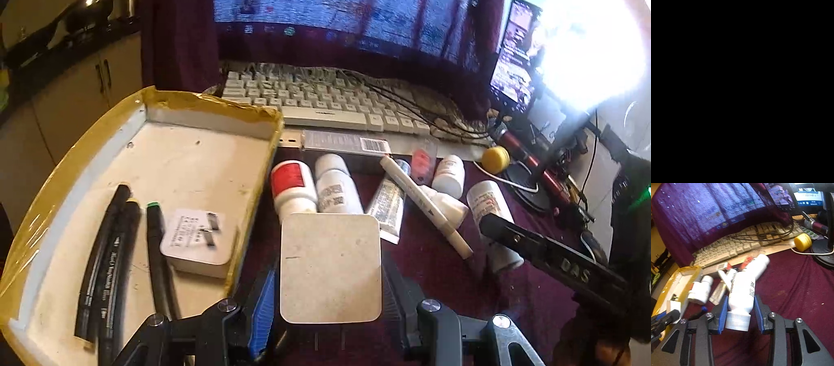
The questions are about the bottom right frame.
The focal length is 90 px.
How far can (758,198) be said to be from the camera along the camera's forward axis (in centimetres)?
21.1

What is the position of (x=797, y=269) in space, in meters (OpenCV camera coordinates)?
(0.112, -0.010, 0.160)

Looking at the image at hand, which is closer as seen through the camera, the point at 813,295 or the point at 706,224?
the point at 813,295

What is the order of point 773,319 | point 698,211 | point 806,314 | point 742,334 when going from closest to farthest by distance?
point 773,319
point 806,314
point 742,334
point 698,211

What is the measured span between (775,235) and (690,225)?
0.319m

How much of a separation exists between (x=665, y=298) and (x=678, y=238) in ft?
0.890

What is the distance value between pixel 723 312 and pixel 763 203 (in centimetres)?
31.1

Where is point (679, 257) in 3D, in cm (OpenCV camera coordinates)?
(-28.7, -7.6, 33.3)

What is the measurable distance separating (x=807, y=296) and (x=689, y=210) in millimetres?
428

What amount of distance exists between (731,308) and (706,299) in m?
0.124

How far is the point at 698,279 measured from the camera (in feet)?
0.907

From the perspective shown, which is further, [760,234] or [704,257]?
[704,257]

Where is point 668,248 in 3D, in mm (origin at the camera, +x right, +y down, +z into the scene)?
(-343, -122, 305)

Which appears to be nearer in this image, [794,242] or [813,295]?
[813,295]

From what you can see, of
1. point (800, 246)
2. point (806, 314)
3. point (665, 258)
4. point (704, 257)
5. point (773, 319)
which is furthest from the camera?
point (665, 258)

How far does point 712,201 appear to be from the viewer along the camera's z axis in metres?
0.221

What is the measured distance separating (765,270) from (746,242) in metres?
0.127

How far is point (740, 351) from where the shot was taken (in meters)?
0.101

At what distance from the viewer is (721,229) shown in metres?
0.311

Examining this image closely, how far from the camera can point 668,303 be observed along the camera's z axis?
13.1 cm

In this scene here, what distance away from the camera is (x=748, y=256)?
260 millimetres

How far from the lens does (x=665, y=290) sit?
0.289m

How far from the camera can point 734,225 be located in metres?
0.303
